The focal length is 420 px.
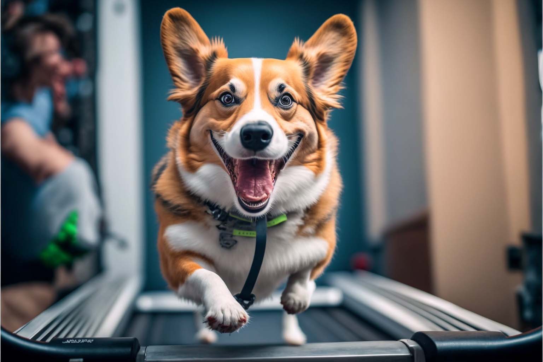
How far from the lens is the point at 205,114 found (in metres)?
0.64

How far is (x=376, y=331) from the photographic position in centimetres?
140

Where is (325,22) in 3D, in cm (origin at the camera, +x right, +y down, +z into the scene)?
(8, -24, 64)

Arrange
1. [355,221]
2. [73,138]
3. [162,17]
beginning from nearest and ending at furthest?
[162,17] → [355,221] → [73,138]

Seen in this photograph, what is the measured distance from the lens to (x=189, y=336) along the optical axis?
132cm

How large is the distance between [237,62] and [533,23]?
90cm

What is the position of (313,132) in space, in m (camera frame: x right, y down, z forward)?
(0.06, -0.07, 0.66)

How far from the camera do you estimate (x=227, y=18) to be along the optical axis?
0.91 m

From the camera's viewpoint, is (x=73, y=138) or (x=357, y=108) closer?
(x=357, y=108)

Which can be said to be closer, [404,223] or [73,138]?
[404,223]

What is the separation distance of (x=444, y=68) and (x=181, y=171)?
0.99 m

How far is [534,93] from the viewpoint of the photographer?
1.23 metres

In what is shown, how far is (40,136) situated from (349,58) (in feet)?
5.04

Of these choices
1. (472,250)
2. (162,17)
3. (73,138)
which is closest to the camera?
(162,17)

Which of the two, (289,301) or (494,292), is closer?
(289,301)

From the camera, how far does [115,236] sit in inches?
70.4

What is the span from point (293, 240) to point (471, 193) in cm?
80

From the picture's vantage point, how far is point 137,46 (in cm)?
116

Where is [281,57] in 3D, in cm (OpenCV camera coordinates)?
(2, -21, 70)

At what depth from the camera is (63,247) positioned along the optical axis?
1539mm

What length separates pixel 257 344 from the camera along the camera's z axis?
825 millimetres

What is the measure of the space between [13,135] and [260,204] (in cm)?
140

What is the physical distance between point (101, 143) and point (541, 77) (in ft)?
5.07
